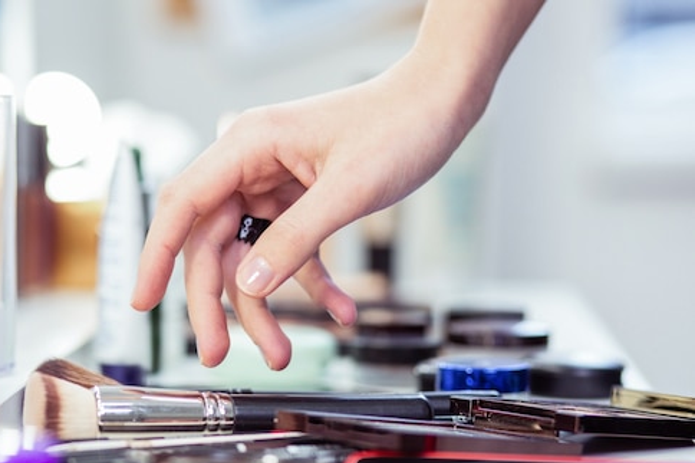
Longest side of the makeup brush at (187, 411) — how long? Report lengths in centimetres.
17.2

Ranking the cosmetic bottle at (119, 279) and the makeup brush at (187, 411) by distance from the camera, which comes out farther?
cosmetic bottle

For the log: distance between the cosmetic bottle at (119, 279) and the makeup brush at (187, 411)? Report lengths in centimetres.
23.7

